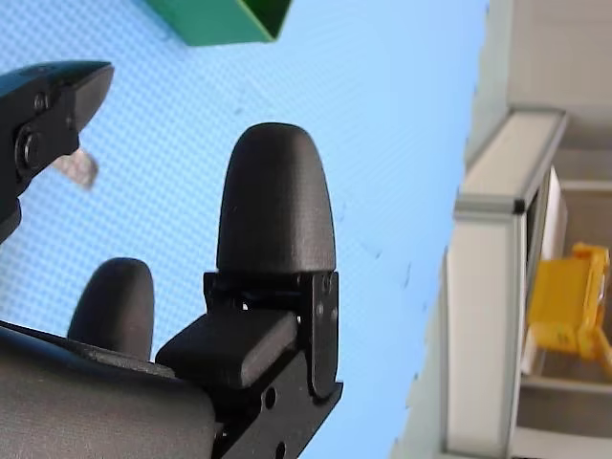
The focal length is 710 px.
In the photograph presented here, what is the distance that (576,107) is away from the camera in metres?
1.83

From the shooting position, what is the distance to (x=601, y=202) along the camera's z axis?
1.78 meters

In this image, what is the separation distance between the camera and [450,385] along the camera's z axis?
161.5 centimetres

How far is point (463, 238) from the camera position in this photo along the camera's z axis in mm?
1431

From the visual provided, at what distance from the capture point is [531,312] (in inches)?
60.40

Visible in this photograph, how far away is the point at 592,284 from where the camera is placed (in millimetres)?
1459

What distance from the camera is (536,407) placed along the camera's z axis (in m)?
1.68

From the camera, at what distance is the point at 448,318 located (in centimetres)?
154.4
